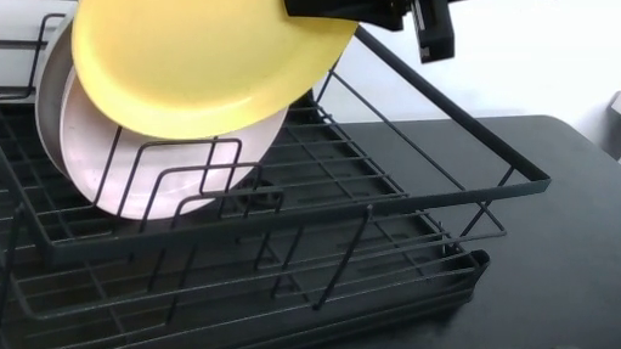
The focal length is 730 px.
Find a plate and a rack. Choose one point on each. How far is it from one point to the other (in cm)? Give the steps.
Plate: pixel (190, 50), depth ≈ 46.4 cm
Rack: pixel (108, 335), depth ≈ 47.5 cm
Difference across the image ≈ 18.9 cm
Depth difference = 47.5 - 46.4 = 1.1 cm
Total distance = √(difference across the image² + depth difference²) = √(18.9² + 1.1²) = 18.9 cm
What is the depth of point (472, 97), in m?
1.01
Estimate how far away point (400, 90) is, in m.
0.91
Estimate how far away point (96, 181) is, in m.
0.52
